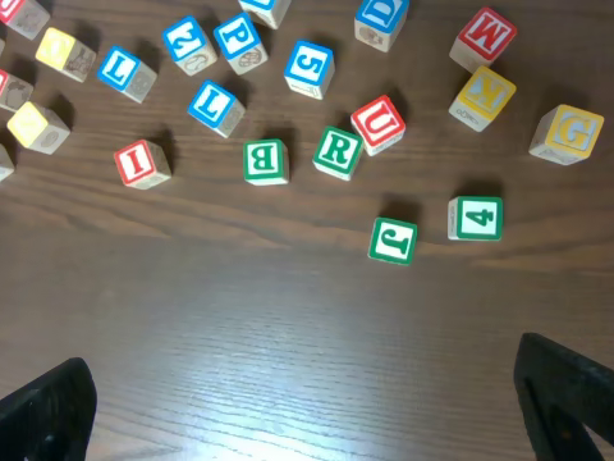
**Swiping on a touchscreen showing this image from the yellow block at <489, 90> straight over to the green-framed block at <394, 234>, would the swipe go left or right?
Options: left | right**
left

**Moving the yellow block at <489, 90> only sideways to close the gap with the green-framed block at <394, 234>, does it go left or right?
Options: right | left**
left

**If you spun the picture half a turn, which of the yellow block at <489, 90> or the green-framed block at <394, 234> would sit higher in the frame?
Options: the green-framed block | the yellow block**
the green-framed block

